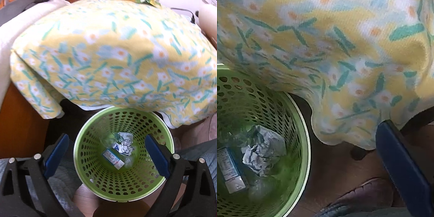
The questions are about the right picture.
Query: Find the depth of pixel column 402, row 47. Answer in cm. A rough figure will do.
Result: 13 centimetres
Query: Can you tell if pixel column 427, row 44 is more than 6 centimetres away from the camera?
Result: Yes
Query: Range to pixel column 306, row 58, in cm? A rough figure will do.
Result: 19 centimetres
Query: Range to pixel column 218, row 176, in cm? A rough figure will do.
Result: 49 centimetres
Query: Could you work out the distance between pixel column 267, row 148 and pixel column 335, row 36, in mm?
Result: 412 millimetres
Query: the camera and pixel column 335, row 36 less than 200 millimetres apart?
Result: Yes
